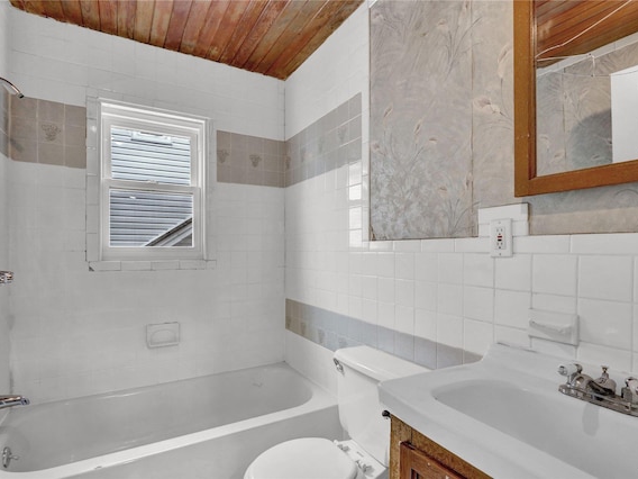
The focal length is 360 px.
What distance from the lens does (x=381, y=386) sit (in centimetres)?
92

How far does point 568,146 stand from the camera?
100 cm

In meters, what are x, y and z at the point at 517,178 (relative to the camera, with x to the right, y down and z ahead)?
(0.61, -0.19, 1.11)

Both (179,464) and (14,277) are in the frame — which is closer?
(179,464)

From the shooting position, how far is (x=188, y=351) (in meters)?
2.34

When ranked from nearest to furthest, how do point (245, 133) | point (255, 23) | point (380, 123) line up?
point (380, 123)
point (255, 23)
point (245, 133)

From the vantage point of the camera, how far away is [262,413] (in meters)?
2.42

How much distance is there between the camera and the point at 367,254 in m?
1.78

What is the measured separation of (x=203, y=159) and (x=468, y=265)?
6.12ft

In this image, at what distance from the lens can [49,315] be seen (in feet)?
6.55

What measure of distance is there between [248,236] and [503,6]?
75.4 inches

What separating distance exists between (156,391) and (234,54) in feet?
7.16

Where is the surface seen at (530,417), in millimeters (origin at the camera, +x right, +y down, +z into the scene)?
(540, 454, 921)

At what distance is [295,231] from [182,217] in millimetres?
762

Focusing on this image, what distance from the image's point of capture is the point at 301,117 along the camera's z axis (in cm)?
247

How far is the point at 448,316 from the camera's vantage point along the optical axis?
133cm

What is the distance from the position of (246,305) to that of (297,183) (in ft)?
3.01

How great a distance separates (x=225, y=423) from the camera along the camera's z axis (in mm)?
2328

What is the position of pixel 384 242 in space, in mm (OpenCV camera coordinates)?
(303, 13, 1668)

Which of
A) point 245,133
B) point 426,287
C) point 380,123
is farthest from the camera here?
point 245,133

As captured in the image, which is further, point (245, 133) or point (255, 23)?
point (245, 133)

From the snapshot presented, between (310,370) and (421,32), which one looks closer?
(421,32)

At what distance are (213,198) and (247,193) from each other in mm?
239
